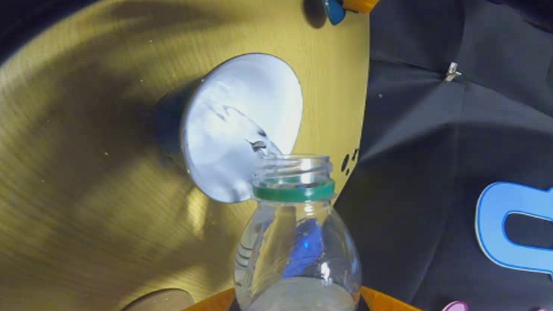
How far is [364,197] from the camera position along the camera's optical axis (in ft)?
1.896

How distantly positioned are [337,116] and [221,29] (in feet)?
1.009

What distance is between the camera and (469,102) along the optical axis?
48.5cm

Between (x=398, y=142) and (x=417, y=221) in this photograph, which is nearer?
(x=417, y=221)

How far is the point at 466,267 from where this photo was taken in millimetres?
335

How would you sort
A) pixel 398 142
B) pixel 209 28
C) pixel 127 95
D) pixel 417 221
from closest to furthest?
pixel 127 95 < pixel 209 28 < pixel 417 221 < pixel 398 142

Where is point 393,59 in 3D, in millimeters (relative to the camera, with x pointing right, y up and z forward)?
(287, 300, 528)

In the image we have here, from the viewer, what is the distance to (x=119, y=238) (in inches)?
4.80

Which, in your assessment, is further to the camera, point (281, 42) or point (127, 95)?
point (281, 42)

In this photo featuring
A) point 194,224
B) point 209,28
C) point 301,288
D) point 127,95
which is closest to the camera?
point 301,288

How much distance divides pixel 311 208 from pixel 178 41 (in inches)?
5.45

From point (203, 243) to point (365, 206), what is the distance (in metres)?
0.474

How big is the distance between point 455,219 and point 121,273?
593 mm

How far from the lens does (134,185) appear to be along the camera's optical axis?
0.424ft

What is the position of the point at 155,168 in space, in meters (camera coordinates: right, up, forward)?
(-0.079, -0.006, 0.143)

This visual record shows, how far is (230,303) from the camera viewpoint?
98 mm

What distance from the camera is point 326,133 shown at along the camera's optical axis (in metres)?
0.396

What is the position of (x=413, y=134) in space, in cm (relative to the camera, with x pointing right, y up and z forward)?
(35.9, 7.8, 56.3)

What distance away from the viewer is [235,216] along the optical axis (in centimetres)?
23.7

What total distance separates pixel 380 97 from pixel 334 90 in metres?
0.359

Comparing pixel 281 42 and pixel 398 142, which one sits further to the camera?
pixel 398 142

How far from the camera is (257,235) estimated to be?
92mm

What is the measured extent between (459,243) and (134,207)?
1.893 feet
